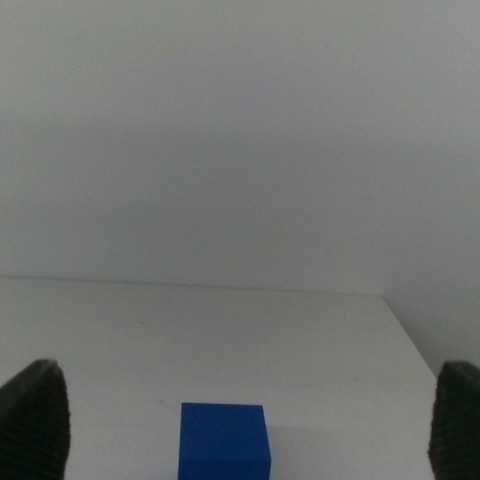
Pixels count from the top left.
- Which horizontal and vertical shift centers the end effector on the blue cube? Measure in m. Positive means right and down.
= (-0.007, 0.152)
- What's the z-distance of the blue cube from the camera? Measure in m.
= 0.339
